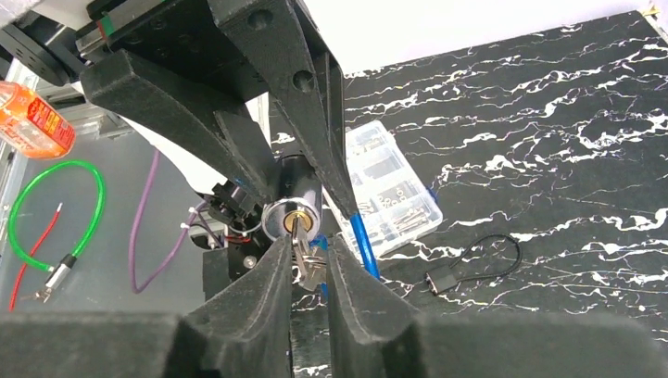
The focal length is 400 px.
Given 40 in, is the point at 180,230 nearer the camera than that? Yes
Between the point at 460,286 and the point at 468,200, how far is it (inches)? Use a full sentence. Measured in 3D, the distance from the point at 468,200 to the point at 460,286 is 5.3 in.
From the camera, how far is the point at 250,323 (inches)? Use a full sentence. The range from the camera to the point at 250,323 is 2.7 in.
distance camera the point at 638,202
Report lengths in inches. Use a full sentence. Looking through the camera, the point at 638,202 is about 22.9 in away.
